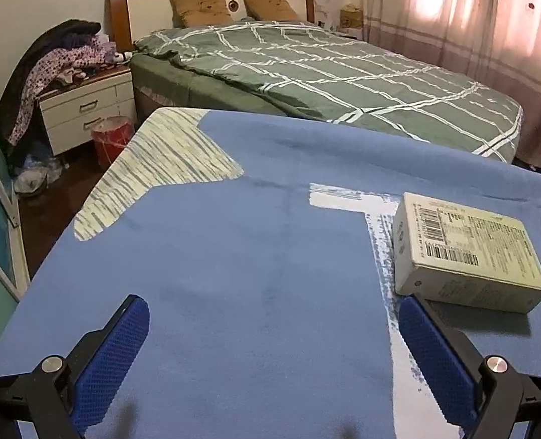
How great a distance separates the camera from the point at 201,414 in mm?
123

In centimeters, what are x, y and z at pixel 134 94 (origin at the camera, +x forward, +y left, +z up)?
(166.6, 83.7, 77.2)

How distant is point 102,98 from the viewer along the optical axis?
1.491 metres

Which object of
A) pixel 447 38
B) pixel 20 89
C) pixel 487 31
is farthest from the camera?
pixel 447 38

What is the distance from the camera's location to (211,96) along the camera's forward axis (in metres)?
1.115

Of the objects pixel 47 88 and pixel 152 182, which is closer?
pixel 152 182

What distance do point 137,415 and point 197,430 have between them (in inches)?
1.21

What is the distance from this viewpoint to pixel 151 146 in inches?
11.05

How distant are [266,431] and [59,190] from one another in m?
1.805

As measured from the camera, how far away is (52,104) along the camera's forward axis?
1291 mm

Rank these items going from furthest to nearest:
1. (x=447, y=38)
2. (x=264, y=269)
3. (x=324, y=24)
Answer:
(x=324, y=24), (x=447, y=38), (x=264, y=269)

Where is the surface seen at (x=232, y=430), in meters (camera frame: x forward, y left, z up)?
(0.118, 0.018, -0.098)

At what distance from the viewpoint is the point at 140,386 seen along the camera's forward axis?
0.130 meters

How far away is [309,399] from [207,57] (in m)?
1.573

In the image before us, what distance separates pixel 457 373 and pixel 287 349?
0.332 feet

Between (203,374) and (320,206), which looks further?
(320,206)

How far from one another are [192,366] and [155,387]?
2.3 centimetres

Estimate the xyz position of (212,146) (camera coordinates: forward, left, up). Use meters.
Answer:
(0.283, 0.055, 0.069)

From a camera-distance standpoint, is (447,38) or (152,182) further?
(447,38)

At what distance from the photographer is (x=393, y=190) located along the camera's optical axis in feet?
0.864

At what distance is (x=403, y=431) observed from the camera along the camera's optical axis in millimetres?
116

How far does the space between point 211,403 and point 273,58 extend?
1.573 m

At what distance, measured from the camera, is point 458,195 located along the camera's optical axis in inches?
10.41
